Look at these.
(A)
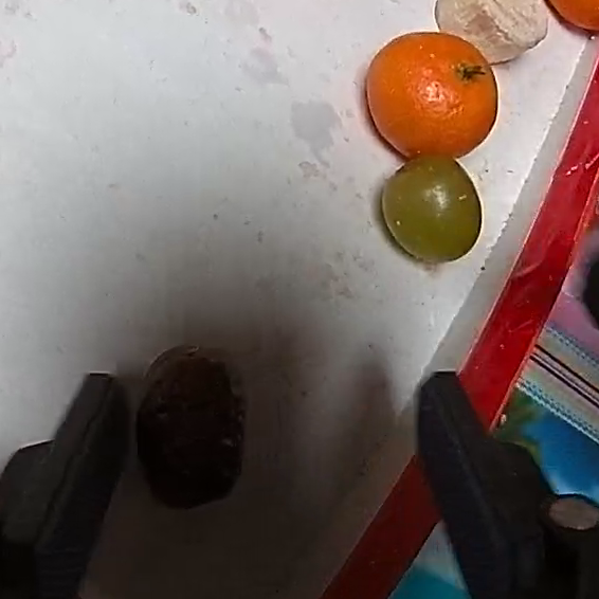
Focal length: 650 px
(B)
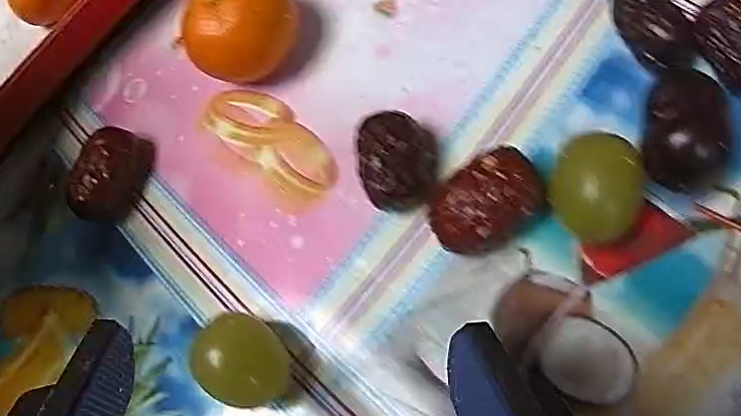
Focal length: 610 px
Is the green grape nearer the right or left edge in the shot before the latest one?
Right
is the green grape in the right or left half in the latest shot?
Left
